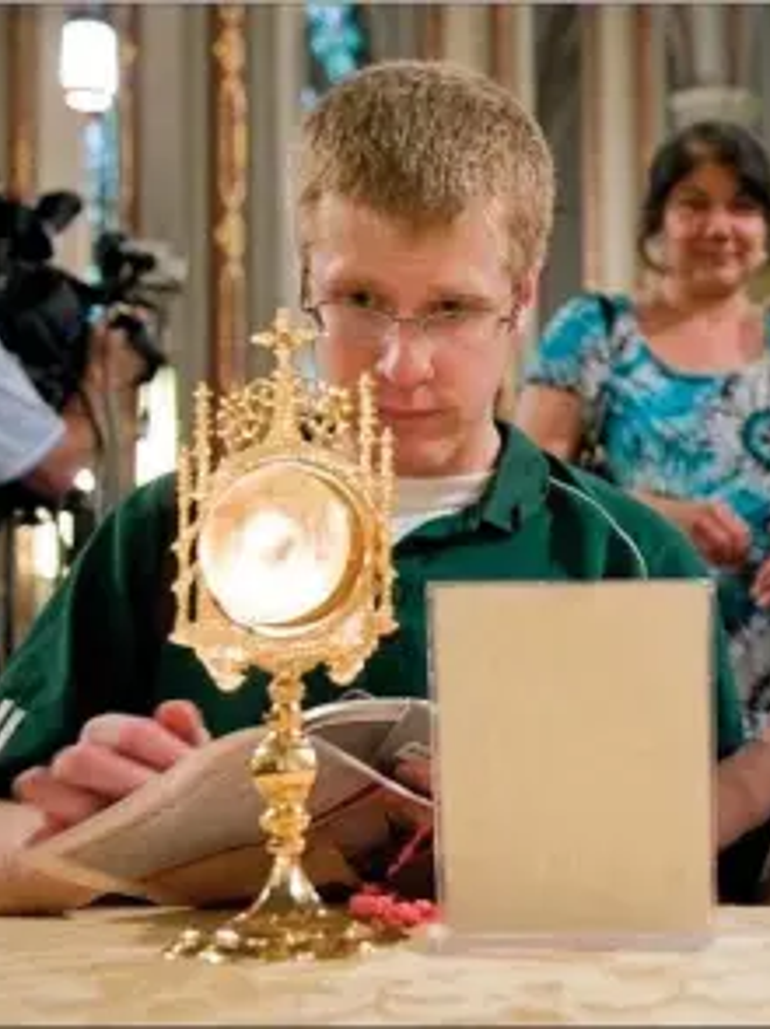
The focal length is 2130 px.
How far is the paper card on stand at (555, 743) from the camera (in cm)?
118.6
